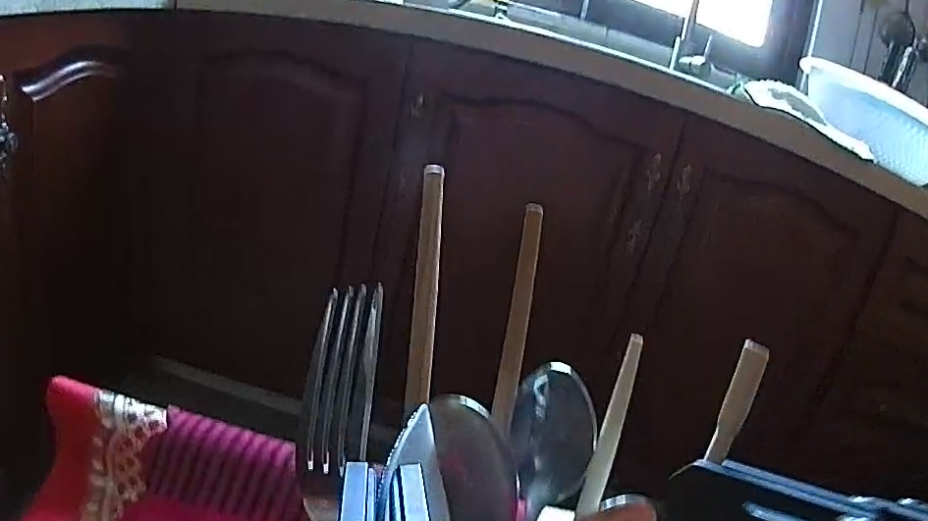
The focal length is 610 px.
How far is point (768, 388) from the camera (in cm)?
89.5
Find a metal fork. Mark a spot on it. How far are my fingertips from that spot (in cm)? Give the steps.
Where the fingertips would meet: pixel (375, 499), depth ≈ 13.1 cm
Metal fork: pixel (341, 385), depth ≈ 15.0 cm
Ahead = object depth - fingertip depth = 15.0 - 13.1 = 1.9 cm
Right of the fingertips ≈ -0.8 cm
Down from the fingertips ≈ -2.4 cm
Total distance = √(ahead² + right² + down²) = √(1.9² + (-0.8)² + (-2.4)²) = 3.2 cm
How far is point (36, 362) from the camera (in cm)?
82.4
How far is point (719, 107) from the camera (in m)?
0.713
